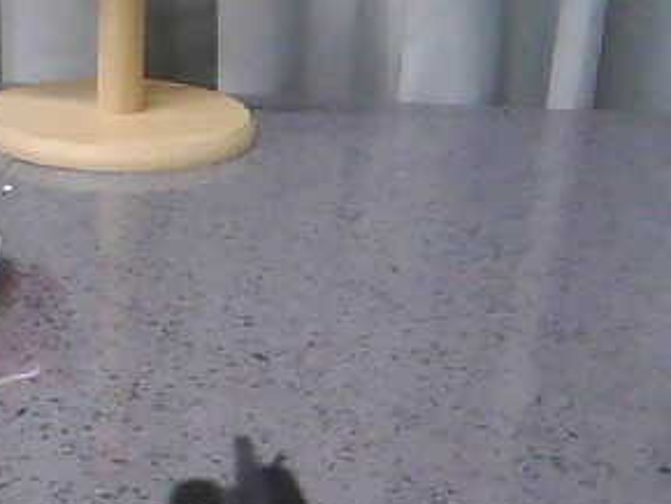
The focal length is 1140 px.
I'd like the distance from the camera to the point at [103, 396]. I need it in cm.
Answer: about 33.7 centimeters
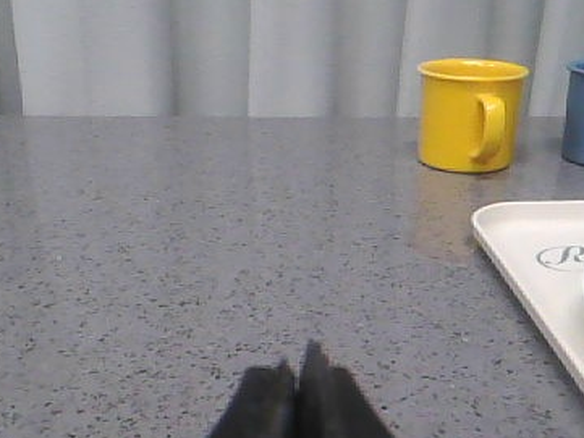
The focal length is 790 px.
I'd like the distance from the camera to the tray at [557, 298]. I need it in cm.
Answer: about 36.2 centimeters
